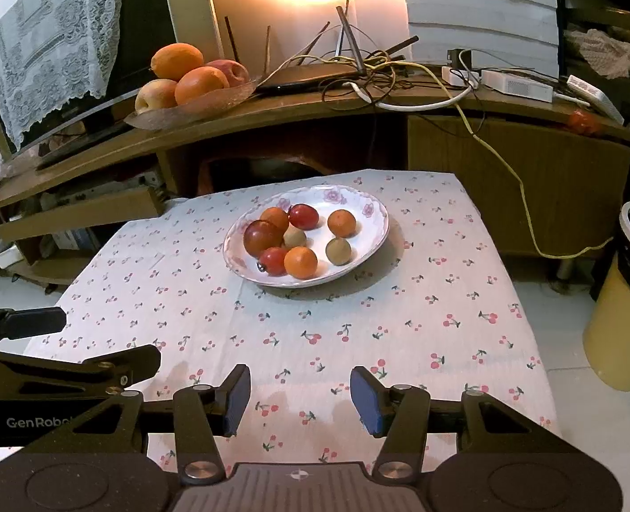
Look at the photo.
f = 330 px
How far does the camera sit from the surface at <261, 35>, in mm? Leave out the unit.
694
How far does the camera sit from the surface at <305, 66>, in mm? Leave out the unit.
611
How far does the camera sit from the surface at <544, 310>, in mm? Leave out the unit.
579
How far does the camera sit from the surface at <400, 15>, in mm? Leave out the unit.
616
